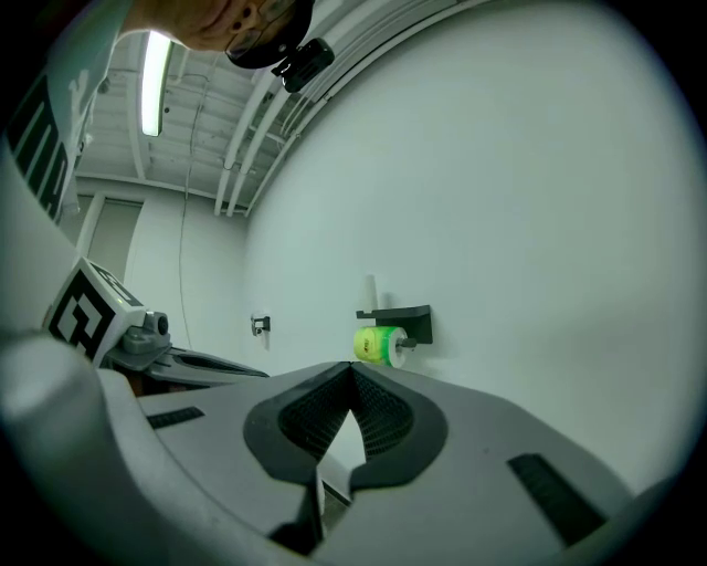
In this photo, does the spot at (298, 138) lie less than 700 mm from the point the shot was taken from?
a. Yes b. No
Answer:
b. No
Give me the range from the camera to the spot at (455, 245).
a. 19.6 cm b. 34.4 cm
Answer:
b. 34.4 cm
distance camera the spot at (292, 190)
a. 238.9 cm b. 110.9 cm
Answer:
b. 110.9 cm
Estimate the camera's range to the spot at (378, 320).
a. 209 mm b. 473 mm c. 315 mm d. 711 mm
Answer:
b. 473 mm
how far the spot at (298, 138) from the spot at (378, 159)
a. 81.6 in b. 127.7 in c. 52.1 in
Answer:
c. 52.1 in
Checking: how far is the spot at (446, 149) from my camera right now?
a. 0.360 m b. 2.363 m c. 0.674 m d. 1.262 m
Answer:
a. 0.360 m
